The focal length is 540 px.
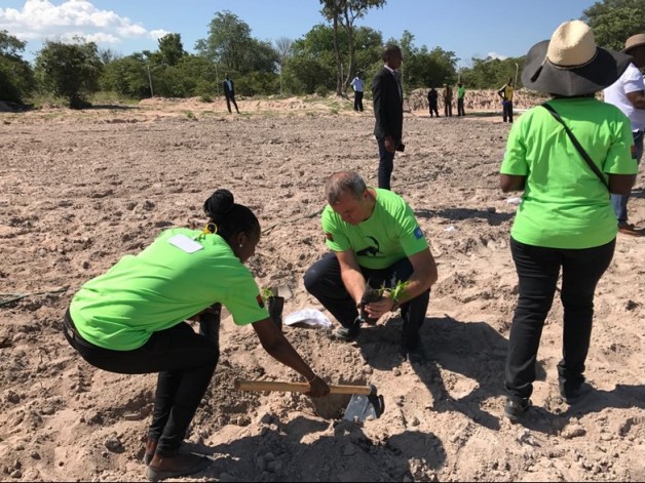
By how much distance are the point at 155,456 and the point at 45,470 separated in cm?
49

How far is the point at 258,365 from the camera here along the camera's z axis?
305cm

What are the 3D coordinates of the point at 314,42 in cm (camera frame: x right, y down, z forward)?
(-68, -1751, 4769)

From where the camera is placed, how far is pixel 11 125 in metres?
14.6

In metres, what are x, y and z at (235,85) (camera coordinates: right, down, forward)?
(-5.85, -10.53, 36.60)

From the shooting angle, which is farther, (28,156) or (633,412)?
(28,156)

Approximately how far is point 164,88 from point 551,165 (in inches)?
1368

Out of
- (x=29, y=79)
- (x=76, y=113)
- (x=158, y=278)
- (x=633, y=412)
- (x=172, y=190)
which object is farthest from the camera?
(x=29, y=79)

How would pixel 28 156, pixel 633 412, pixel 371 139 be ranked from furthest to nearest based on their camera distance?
pixel 371 139 → pixel 28 156 → pixel 633 412

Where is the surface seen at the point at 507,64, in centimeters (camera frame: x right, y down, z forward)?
(973, -933, 2847)

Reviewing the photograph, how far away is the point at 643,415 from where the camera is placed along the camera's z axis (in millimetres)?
2415

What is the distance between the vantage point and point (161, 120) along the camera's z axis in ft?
54.1

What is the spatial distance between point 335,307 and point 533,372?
1217 mm

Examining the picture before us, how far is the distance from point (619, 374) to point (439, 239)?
6.97ft

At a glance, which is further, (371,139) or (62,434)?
(371,139)

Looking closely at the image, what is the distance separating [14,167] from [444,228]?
654 centimetres

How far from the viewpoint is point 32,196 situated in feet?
20.8

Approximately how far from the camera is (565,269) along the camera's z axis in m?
2.23

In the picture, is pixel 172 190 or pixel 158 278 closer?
pixel 158 278

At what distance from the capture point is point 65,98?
24.4 m

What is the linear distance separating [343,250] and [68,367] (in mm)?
1656

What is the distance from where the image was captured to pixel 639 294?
3.51 metres

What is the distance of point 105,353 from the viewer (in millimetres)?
2065
